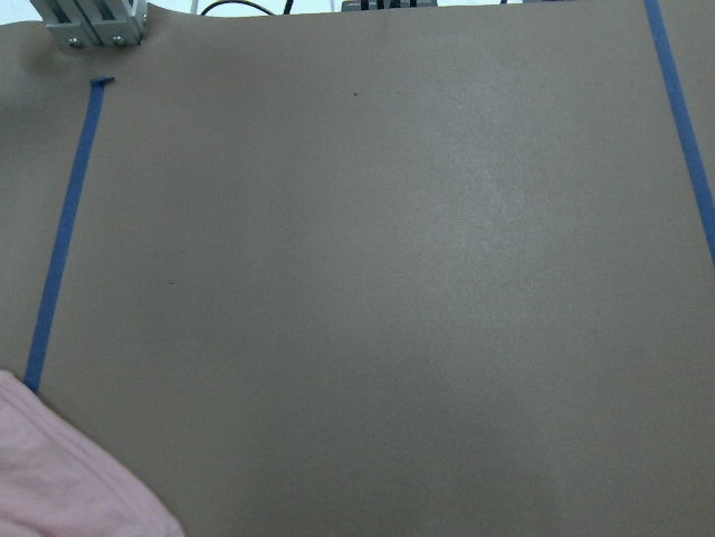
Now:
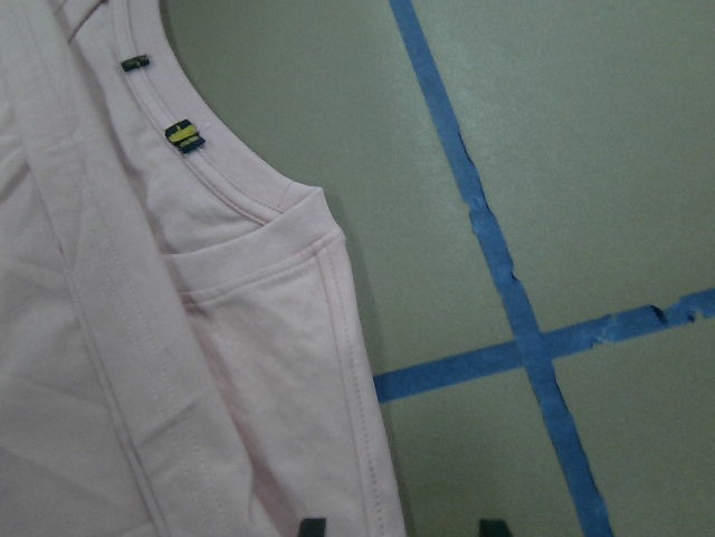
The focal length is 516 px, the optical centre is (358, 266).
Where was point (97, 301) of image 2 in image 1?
out of view
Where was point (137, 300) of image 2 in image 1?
out of view
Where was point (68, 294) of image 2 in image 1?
out of view
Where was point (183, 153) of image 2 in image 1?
out of view
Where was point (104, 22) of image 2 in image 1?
out of view
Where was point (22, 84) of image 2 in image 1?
out of view
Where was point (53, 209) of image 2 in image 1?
out of view
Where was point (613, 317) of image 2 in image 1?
out of view
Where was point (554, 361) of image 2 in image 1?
out of view
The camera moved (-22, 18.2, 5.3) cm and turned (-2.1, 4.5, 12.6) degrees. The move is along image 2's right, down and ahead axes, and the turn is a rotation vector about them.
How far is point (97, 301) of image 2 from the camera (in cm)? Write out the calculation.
Same point in image 1: out of view, so can't triangulate
Depth by eye ≈ 20.0 cm
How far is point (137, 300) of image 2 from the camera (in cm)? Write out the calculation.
Same point in image 1: out of view, so can't triangulate
Depth by eye ≈ 20.0 cm
